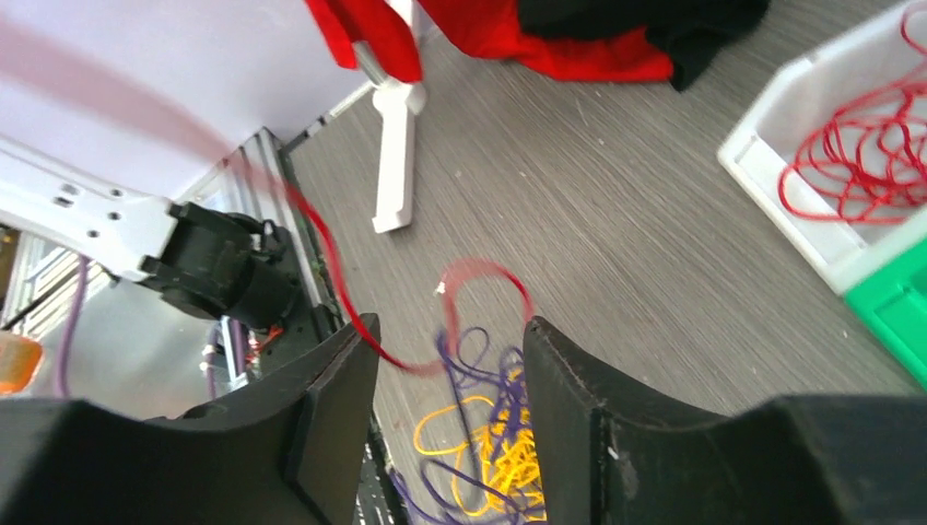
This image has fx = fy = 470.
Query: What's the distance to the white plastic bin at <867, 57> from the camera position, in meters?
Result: Approximately 0.274 metres.
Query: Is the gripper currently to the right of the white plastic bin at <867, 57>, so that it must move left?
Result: No.
